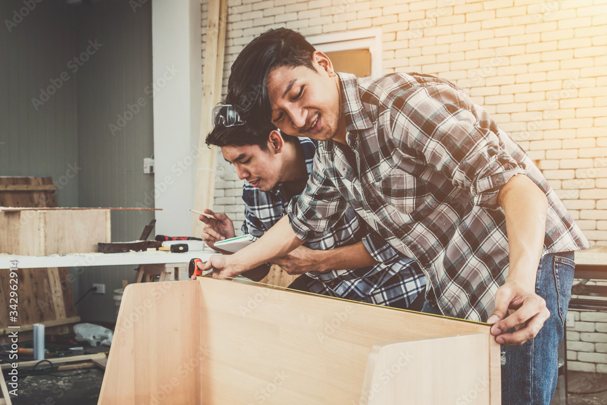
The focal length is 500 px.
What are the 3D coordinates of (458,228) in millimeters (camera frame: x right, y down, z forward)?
(477, 78, 1537)

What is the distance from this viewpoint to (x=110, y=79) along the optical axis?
14.8ft

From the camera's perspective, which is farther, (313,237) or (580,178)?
(580,178)

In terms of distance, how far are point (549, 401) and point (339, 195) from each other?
944 mm

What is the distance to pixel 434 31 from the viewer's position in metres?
2.60

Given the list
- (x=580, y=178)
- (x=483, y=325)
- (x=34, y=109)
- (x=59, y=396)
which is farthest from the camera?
(x=34, y=109)

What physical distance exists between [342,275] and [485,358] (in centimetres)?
104

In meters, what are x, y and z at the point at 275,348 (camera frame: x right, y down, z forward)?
(-0.08, 0.43, 1.46)

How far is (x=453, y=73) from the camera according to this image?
250 centimetres

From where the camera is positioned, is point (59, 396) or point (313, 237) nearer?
point (313, 237)

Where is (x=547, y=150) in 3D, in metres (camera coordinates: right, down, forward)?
(1.21, -0.25, 2.47)

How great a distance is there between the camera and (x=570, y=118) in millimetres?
2408

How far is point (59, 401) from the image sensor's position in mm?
2848

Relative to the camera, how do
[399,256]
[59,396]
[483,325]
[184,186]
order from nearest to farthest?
[483,325], [399,256], [59,396], [184,186]

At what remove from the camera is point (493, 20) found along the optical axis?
249 cm

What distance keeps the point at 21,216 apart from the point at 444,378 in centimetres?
261

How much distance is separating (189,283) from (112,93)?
3.36 meters

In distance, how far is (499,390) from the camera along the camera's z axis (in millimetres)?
952

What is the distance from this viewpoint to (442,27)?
258 centimetres

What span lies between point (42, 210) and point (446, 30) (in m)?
2.40

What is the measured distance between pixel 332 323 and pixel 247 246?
86 centimetres

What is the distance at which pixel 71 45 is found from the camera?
472 cm

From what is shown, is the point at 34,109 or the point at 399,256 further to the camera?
the point at 34,109
